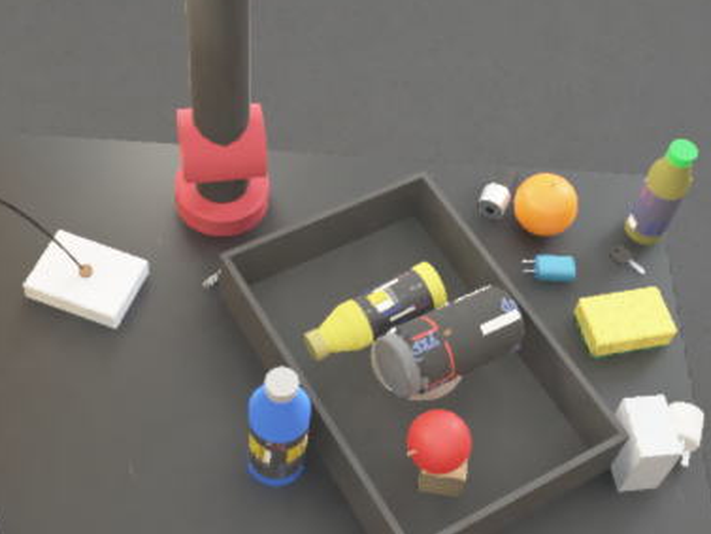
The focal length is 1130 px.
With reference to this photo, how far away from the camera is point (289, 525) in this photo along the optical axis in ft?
3.626

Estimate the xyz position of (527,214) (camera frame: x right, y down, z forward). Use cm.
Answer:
(19.8, -6.1, 130.5)

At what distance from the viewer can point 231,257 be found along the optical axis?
1195mm

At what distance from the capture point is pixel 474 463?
1.160 meters

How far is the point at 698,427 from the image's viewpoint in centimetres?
117.5

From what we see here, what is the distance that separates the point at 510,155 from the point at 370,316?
4.263ft

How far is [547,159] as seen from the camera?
7.787 ft

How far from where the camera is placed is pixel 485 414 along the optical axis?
119.4 centimetres

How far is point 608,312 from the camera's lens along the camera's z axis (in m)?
1.248

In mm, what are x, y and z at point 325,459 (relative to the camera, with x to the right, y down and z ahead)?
(-31, 195, 1139)

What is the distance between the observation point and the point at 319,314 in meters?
1.247

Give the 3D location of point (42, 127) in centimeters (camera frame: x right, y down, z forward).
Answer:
(-63.6, -28.3, 229.6)

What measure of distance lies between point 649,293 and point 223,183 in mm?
493

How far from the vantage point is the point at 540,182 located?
130.5 cm
